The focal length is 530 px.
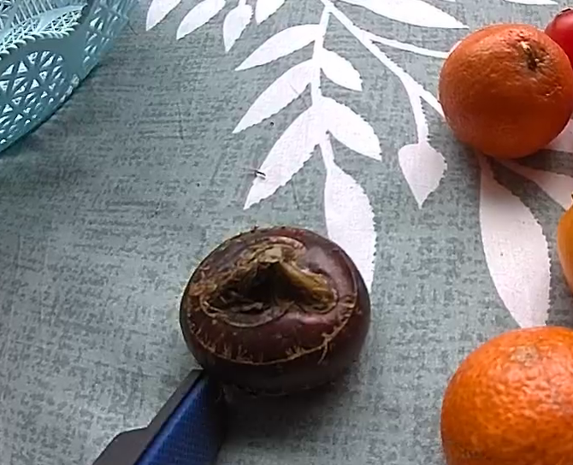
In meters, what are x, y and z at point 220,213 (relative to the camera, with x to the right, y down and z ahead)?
(-0.020, -0.006, 0.155)

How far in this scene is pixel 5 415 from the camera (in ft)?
0.424

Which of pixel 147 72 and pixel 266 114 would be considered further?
pixel 147 72

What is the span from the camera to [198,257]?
148 mm

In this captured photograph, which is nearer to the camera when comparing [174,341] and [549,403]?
[549,403]

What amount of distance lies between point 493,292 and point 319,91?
0.306ft

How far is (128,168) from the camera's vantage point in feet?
0.581

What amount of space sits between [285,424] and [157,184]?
0.090m

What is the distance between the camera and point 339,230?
0.142 meters

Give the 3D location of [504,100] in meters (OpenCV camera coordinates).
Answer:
(0.055, -0.035, 0.125)

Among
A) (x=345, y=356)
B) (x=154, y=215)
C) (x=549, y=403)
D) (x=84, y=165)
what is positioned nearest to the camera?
(x=549, y=403)

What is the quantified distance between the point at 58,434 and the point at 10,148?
128 millimetres

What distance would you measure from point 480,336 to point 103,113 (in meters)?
0.163

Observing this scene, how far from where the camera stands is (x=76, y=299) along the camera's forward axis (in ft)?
0.482

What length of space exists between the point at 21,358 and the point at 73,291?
0.086 ft

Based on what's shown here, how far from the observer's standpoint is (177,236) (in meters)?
0.154

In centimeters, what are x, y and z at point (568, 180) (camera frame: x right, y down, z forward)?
(7.9, -1.5, 13.3)

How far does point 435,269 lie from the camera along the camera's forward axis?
128 mm

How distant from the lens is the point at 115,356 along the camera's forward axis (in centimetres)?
13.3

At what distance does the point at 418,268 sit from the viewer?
5.10 inches

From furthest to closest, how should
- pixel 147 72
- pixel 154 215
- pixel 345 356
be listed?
pixel 147 72 → pixel 154 215 → pixel 345 356

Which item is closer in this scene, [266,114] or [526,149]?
[526,149]

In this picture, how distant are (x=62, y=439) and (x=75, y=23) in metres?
0.116
